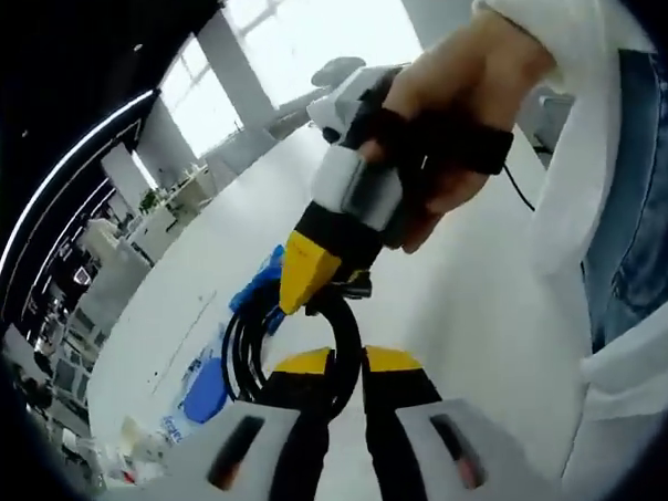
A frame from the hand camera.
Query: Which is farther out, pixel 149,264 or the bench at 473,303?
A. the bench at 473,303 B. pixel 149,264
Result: B
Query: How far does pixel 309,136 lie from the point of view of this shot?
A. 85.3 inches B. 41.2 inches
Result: B
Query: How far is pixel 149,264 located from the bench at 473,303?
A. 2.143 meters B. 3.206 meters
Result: B
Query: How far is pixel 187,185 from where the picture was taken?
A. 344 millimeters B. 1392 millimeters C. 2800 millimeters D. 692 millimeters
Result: C
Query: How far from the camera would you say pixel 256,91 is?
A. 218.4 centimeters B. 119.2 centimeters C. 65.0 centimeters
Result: A
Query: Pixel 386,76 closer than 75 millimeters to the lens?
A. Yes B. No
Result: B
